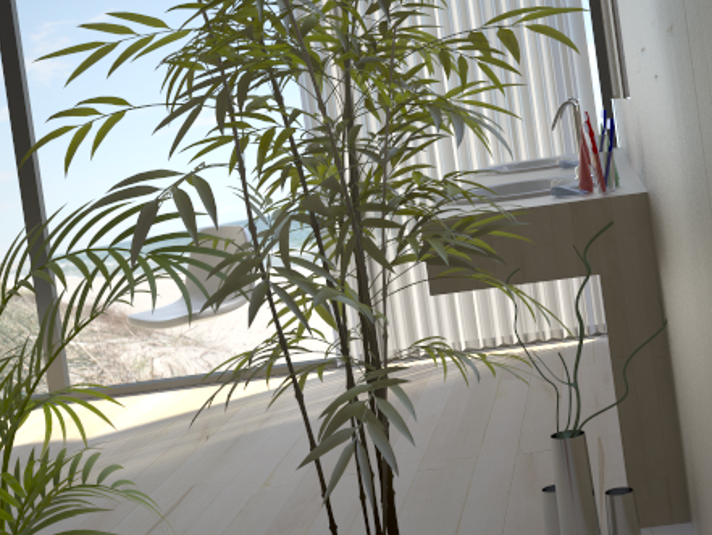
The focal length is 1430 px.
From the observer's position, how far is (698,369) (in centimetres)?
209

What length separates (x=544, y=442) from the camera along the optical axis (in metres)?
4.29

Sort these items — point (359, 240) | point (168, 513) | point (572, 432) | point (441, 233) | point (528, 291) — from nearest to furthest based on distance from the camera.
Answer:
point (441, 233) < point (359, 240) < point (572, 432) < point (168, 513) < point (528, 291)

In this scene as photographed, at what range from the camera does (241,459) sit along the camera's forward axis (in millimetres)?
4702

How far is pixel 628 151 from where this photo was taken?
4.41m

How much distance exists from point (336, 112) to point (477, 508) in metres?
2.48

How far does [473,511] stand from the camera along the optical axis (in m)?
3.70

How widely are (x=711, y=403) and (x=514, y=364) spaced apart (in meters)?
3.70

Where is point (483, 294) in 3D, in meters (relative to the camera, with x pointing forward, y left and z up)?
(5.84, -0.52, -0.11)

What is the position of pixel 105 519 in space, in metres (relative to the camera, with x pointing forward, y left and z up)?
(4.23, 0.70, -0.70)

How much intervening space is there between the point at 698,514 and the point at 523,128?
10.2 feet

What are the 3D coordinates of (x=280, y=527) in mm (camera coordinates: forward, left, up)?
(3851, 191, -672)

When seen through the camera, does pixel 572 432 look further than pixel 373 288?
No

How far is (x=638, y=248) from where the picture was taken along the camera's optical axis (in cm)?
326

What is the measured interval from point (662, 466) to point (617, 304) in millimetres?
390

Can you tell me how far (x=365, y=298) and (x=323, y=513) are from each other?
171cm

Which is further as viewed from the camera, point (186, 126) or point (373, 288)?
point (373, 288)

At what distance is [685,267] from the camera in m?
2.07

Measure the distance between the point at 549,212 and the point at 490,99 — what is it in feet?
8.30

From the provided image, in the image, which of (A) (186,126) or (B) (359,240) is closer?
(A) (186,126)

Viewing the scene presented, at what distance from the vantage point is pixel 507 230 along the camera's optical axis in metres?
3.30

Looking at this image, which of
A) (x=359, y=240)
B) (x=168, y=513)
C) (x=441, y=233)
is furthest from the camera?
(x=168, y=513)

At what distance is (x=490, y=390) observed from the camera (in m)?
5.17
